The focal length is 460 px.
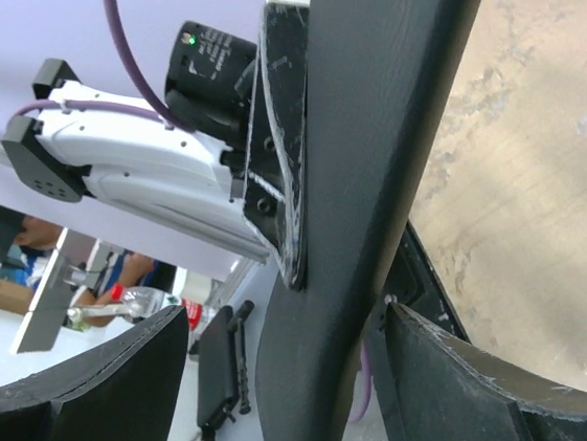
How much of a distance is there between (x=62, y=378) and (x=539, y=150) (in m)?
0.412

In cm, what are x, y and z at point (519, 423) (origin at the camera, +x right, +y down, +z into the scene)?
(3.1, 2.8, 6.1)

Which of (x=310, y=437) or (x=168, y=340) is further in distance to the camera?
(x=310, y=437)

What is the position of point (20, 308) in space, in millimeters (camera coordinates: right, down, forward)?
(-1760, 567, 2874)

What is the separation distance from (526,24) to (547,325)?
315 millimetres

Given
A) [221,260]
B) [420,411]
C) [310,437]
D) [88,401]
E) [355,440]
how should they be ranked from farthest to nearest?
1. [221,260]
2. [355,440]
3. [310,437]
4. [420,411]
5. [88,401]

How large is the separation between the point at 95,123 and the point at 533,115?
0.384 m

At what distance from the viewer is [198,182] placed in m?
0.437

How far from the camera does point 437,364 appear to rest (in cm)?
9.4

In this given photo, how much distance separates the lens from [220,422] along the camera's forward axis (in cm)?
74.5

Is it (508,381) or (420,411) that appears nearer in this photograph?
(508,381)

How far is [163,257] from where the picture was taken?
3.628ft

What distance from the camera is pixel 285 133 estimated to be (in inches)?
7.33

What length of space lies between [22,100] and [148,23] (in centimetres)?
22.9

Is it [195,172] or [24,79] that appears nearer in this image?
[195,172]

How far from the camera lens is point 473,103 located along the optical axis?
1.633 feet

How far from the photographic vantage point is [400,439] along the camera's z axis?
39.4cm

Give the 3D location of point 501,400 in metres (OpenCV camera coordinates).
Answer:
(0.032, 0.028, 0.069)

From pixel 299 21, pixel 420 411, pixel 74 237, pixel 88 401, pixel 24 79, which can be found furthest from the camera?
pixel 74 237

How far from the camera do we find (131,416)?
0.093 metres

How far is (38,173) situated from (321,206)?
0.378 m

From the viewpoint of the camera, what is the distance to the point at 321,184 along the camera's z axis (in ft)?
0.495

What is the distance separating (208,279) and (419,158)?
1.150m
